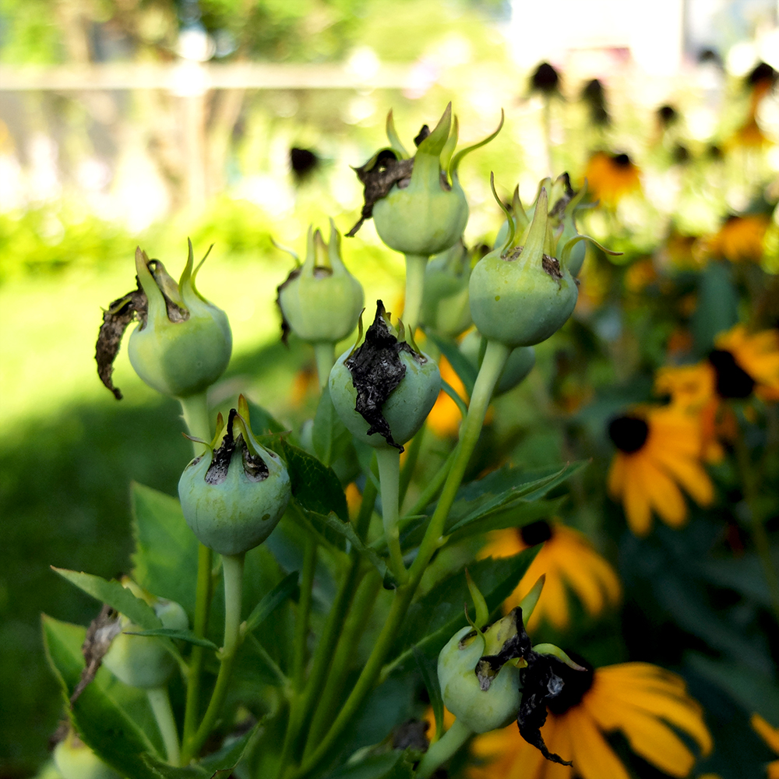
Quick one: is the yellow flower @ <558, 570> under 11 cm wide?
Yes

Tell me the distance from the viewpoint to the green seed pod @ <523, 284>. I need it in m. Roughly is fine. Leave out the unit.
0.19

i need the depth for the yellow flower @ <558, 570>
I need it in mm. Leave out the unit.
443

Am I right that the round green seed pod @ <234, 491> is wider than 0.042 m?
No

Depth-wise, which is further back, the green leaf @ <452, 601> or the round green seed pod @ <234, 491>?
green leaf

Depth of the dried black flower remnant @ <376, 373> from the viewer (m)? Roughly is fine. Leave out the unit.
0.19

